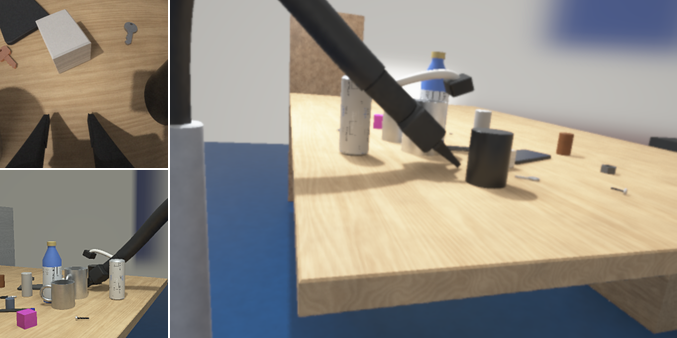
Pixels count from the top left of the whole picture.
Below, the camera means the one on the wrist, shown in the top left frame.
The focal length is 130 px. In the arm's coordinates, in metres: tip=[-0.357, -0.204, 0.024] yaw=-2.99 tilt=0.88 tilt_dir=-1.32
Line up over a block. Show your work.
Block: pixel (64, 40)
Spot straight below the gripper: (69, 118)
Gap right in the picture ≈ 0.000 m
Gap up in the picture ≈ 0.063 m
Picture right, in the arm's axes = (cos(yaw), sin(yaw)) = (cos(-2.99), sin(-2.99)) = (-0.989, -0.151)
Picture up, in the arm's axes = (-sin(yaw), cos(yaw)) = (0.151, -0.989)
Move = gap right × picture right + gap up × picture up = 0.000 × (-0.989, -0.151) + 0.063 × (0.151, -0.989) = (0.010, -0.062) m
New position = tip + move = (-0.357, -0.204) + (0.010, -0.062) = (-0.347, -0.266) m
Length of the move = √(0.010² + (-0.062)²) = 0.063 m
Lined up before moving (within 0.02 m)? 0.063 ≥ 0.02, so no
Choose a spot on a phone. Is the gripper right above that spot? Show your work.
Phone: pixel (18, 15)
Spot straight below the gripper: (69, 118)
Gap right in the picture ≈ -0.076 m
Gap up in the picture ≈ 0.145 m
Picture right, in the arm's axes = (cos(yaw), sin(yaw)) = (cos(-2.99), sin(-2.99)) = (-0.989, -0.151)
Picture up, in the arm's axes = (-sin(yaw), cos(yaw)) = (0.151, -0.989)
Move = gap right × picture right + gap up × picture up = -0.076 × (-0.989, -0.151) + 0.145 × (0.151, -0.989) = (0.097, -0.132) m
New position = tip + move = (-0.357, -0.204) + (0.097, -0.132) = (-0.260, -0.336) m
Length of the move = √(0.097² + (-0.132)²) = 0.164 m
Lined up (within 0.02 m)? 0.164 ≥ 0.02, so no
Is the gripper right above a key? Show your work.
Key: pixel (5, 56)
Spot straight below the gripper: (69, 118)
Gap right in the picture ≈ -0.080 m
Gap up in the picture ≈ 0.073 m
Picture right, in the arm's axes = (cos(yaw), sin(yaw)) = (cos(-2.99), sin(-2.99)) = (-0.989, -0.151)
Picture up, in the arm's axes = (-sin(yaw), cos(yaw)) = (0.151, -0.989)
Move = gap right × picture right + gap up × picture up = -0.080 × (-0.989, -0.151) + 0.073 × (0.151, -0.989) = (0.090, -0.060) m
New position = tip + move = (-0.357, -0.204) + (0.090, -0.060) = (-0.267, -0.264) m
Length of the move = √(0.090² + (-0.060)²) = 0.108 m
Lined up (within 0.02 m)? 0.108 ≥ 0.02, so no
